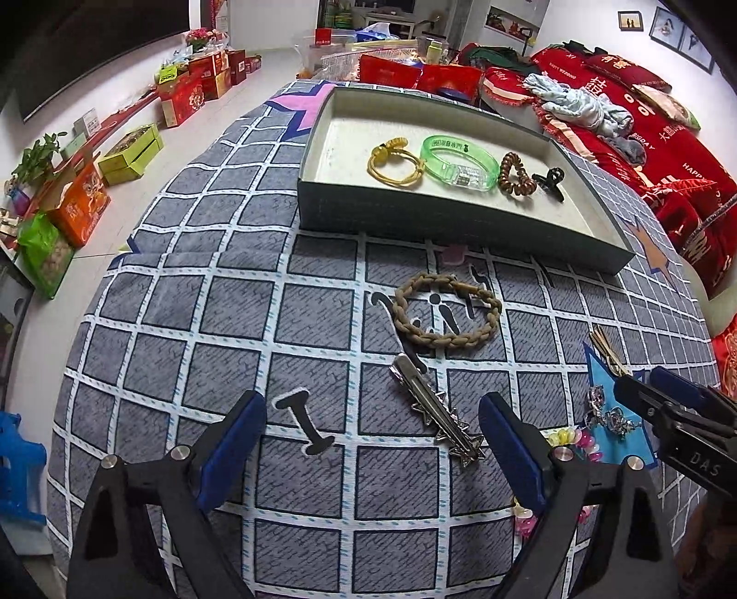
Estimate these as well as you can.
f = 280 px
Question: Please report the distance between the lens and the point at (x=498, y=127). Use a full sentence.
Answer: From the lens, the point at (x=498, y=127) is about 27.1 cm away.

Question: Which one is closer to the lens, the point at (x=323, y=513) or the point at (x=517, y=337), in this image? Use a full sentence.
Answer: Looking at the point at (x=323, y=513) and the point at (x=517, y=337), what sits nearer the lens is the point at (x=323, y=513).

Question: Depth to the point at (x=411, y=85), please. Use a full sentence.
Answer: The point at (x=411, y=85) has a depth from the camera of 52.9 cm.

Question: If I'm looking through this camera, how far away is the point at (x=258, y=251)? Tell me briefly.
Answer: The point at (x=258, y=251) is at a depth of 15.6 cm.

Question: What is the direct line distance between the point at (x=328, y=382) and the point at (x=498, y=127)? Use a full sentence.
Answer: Measured point to point, the point at (x=328, y=382) and the point at (x=498, y=127) are 34.9 cm apart.

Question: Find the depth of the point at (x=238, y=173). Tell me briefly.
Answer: The scene depth at the point at (x=238, y=173) is 19.3 cm.

